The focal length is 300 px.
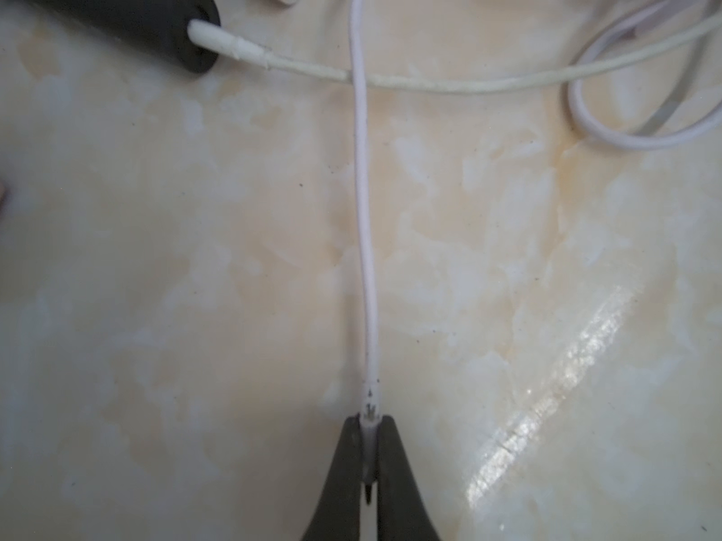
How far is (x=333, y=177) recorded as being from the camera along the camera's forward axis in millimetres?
108

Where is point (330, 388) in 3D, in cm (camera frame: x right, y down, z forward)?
(-1.0, 3.7, 10.3)

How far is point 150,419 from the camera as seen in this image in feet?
0.343

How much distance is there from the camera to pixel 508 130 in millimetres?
107

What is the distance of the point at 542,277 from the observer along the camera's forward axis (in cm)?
10.2

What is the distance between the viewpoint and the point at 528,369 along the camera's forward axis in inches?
3.95

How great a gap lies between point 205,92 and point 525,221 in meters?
0.124

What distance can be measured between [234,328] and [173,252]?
0.110ft

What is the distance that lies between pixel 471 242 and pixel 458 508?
8.1cm

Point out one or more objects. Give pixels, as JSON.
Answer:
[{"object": "thin white cable", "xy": [362, 210]}, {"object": "cream cable", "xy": [457, 86]}]

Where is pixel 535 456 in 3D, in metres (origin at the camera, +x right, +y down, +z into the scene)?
(0.057, 0.057, 0.098)

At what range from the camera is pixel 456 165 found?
0.107 m

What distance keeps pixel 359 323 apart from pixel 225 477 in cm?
6.4

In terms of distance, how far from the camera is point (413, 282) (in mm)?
104

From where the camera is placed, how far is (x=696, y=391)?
0.319ft
